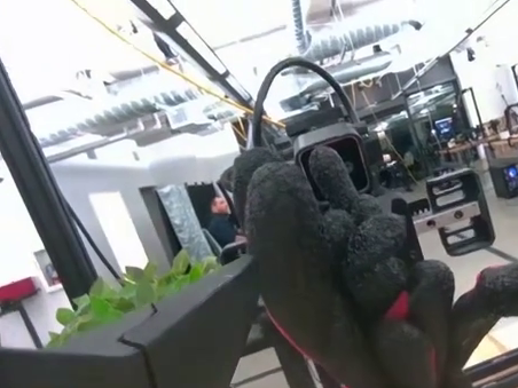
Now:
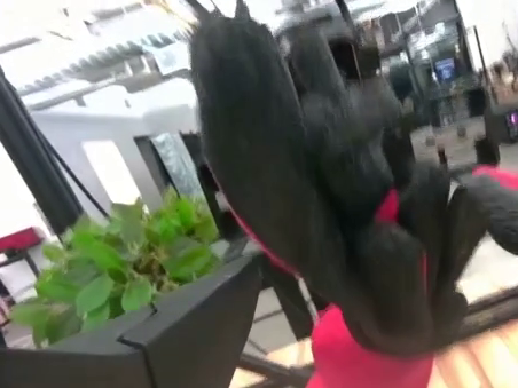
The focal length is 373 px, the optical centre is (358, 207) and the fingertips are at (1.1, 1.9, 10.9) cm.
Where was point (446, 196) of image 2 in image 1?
[451, 298]
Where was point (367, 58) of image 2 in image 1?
[371, 150]
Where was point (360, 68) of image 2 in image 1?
[365, 161]
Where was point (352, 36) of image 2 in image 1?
[356, 132]
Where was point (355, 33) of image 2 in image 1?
[359, 130]
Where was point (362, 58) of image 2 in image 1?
[366, 151]
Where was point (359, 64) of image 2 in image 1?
[364, 157]
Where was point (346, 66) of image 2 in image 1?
[353, 159]
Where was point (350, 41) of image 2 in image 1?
[354, 137]
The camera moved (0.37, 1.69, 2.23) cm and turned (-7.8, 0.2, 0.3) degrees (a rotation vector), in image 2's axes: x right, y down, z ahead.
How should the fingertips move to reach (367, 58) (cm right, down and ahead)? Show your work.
In image 1: (371, 150)
Lens distortion: small
Corrected for the turn = (371, 150) rotated by (7.8, -0.2, -0.3) degrees = (370, 97)
Parallax in y = 97 - 58 = 39 px
Pixels from centre = 97 - 207 = -110 px
Depth = (focal length * move down - pixels from centre * move ahead) / parallax = (373 * 1.69 - (-110) * 2.23) / 39 = (630.37 - (-245.3)) / 39 = 875.67 / 39 = 22.5 cm
Right of the camera = (x - centre x) * depth / focal length = (367 - 358) * 22.5 / 373 = 0.5 cm
Down from the camera = (y - centre y) * depth / focal length = (58 - 207) * 22.5 / 373 = -9.0 cm
From the fingertips = (right, down, depth) - fingertips = (0.5, -9.0, 22.5) - (1.1, 1.9, 10.9) = (-0.6, -10.9, 11.6) cm
Between the fingers? no
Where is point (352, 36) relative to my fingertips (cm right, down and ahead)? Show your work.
In image 1: (356, 132)
Lens distortion: small
Corrected for the turn = (356, 132) rotated by (7.8, -0.2, -0.3) degrees = (354, 77)
Parallax in y = 77 - 36 = 41 px
Pixels from centre = 77 - 207 = -130 px
Depth = (focal length * move down - pixels from centre * move ahead) / parallax = (373 * 1.69 - (-130) * 2.23) / 41 = (630.37 - (-289.9)) / 41 = 920.27 / 41 = 22.4 cm
Right of the camera = (x - centre x) * depth / focal length = (352 - 358) * 22.4 / 373 = -0.4 cm
Down from the camera = (y - centre y) * depth / focal length = (36 - 207) * 22.4 / 373 = -10.3 cm
From the fingertips = (right, down, depth) - fingertips = (-0.4, -10.3, 22.4) - (1.1, 1.9, 10.9) = (-1.5, -12.2, 11.5) cm
Between the fingers? no
